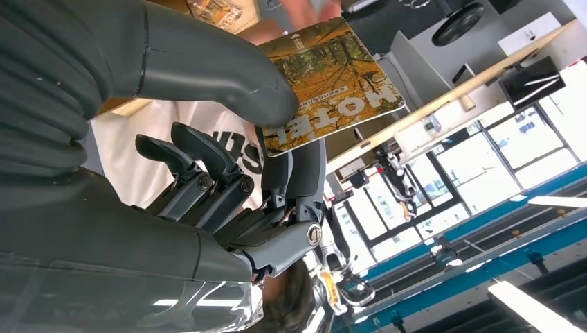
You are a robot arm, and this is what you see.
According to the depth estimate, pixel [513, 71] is 8.9 feet from the camera.
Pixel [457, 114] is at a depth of 9.6 feet.
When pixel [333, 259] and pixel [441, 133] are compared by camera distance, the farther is pixel [441, 133].
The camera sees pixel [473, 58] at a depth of 9.0 feet.
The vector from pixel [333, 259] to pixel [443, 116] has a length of 6.6 feet.
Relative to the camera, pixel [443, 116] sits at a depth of 9.7 feet.
